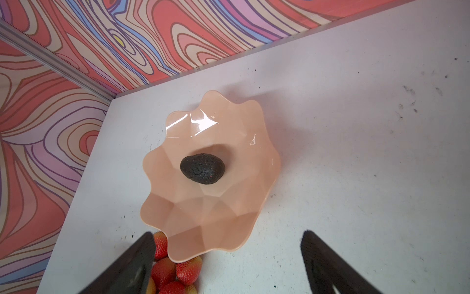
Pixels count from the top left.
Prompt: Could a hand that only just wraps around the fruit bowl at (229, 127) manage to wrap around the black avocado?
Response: yes

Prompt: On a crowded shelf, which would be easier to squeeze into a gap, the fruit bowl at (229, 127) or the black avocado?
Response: the black avocado

